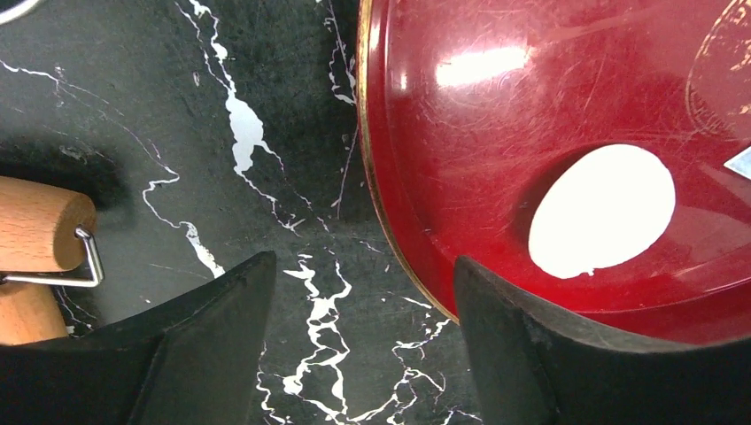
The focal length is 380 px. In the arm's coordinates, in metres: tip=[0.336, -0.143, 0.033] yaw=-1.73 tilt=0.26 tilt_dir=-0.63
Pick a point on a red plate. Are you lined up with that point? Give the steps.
Red plate: at (507, 84)
Spot straight below the gripper: (358, 233)
Gap right in the picture ≈ 0.050 m
Gap up in the picture ≈ 0.063 m
Picture right, in the arm's axes = (cos(yaw), sin(yaw)) = (cos(-1.73), sin(-1.73)) = (-0.159, -0.987)
Picture up, in the arm's axes = (-sin(yaw), cos(yaw)) = (0.987, -0.159)
Move = gap right × picture right + gap up × picture up = 0.050 × (-0.159, -0.987) + 0.063 × (0.987, -0.159) = (0.054, -0.059) m
New position = tip + move = (0.336, -0.143) + (0.054, -0.059) = (0.390, -0.202) m
Length of the move = √(0.054² + (-0.059)²) = 0.080 m
Lined up (within 0.02 m)? 0.080 ≥ 0.02, so no
